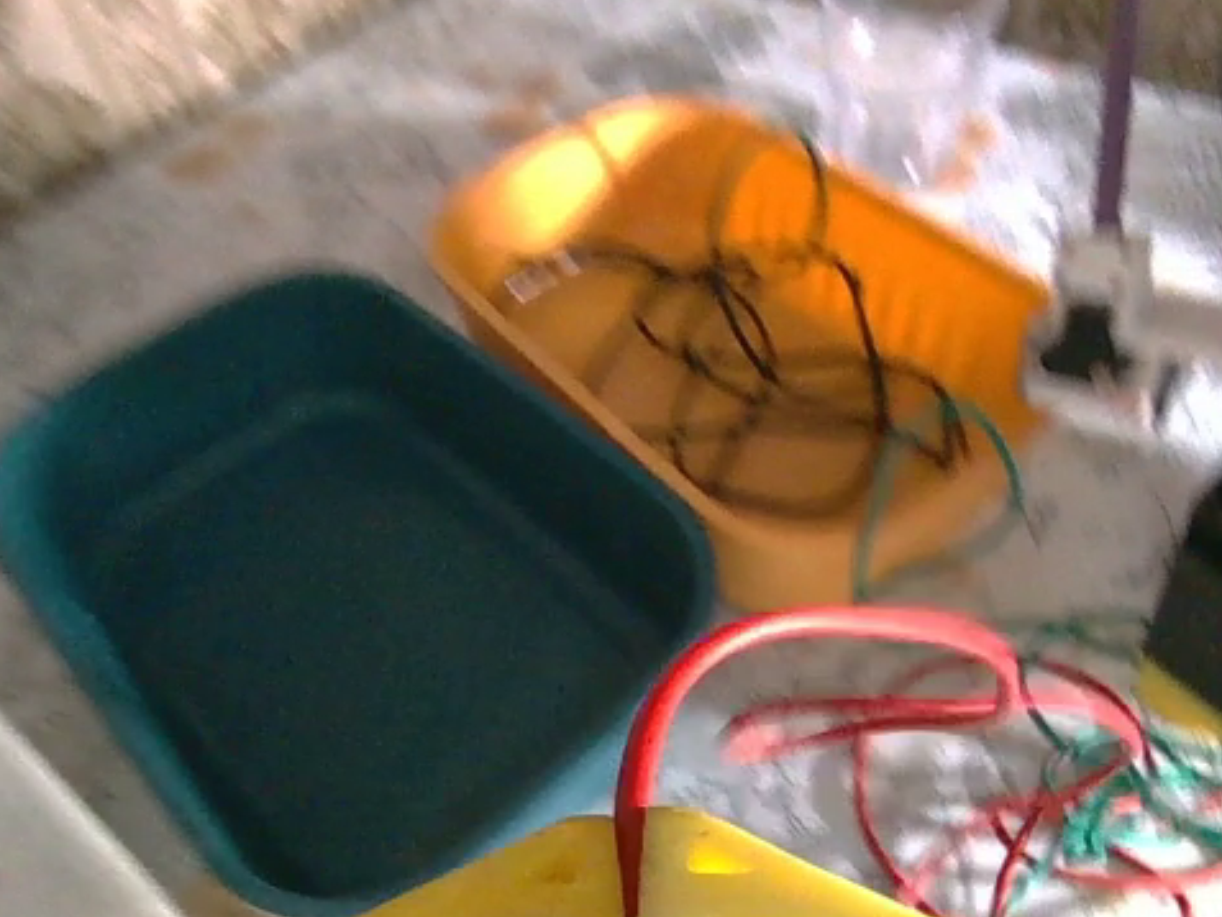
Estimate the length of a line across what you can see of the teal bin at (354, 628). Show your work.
True span ≈ 16.3 cm
Edge pixels: (119, 739), (584, 426)
Apparent span = √((584 - 119)² + (739 - 426)²) = 561 px
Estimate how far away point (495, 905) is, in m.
0.074
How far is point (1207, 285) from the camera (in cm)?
44.6
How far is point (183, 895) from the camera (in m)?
0.305
